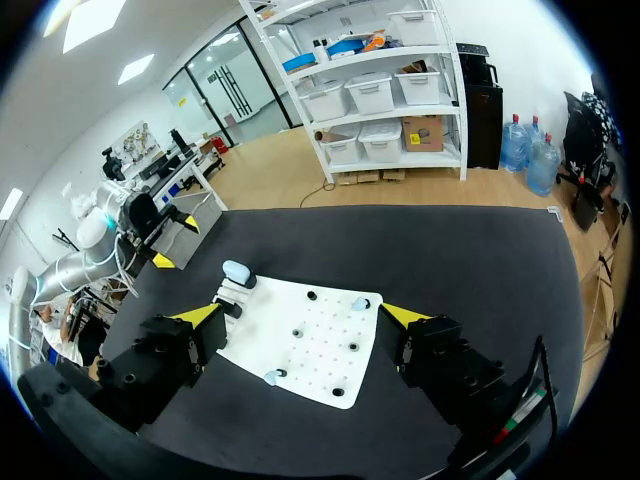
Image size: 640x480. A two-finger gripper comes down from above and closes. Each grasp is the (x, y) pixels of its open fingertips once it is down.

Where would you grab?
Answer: [[231, 324], [249, 304]]

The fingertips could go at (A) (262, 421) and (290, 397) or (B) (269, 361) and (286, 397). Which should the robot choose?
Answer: B

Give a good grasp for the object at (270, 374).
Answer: [[260, 374], [296, 380]]

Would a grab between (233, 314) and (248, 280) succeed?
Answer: No

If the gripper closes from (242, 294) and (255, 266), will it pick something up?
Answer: Yes

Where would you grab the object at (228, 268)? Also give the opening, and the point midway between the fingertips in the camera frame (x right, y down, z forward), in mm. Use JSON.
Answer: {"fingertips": [[235, 289], [249, 266]], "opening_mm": 48, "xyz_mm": [-112, 77, 348]}

